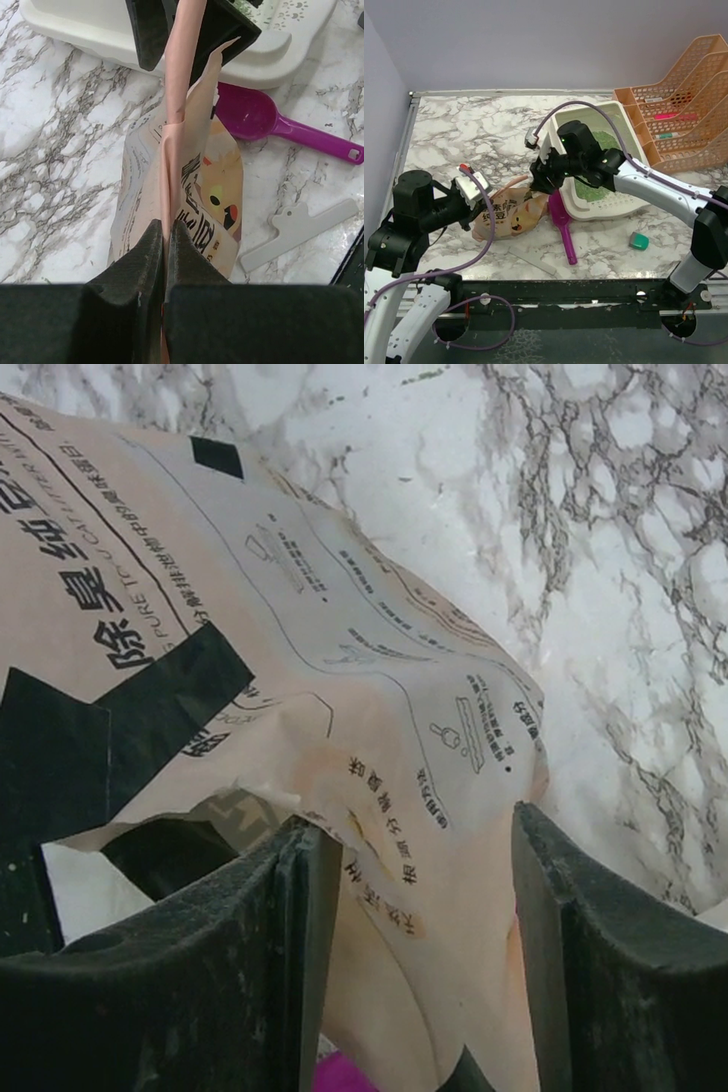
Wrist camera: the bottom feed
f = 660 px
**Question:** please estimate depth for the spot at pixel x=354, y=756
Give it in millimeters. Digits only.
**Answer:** 162

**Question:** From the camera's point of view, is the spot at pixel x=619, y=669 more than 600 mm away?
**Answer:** no

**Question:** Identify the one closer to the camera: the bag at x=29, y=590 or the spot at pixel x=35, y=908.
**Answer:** bag at x=29, y=590

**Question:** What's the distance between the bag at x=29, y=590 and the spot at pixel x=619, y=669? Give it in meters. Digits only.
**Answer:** 0.252

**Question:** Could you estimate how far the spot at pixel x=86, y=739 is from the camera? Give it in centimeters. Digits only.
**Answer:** 12.7

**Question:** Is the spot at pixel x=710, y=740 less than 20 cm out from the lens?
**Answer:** no

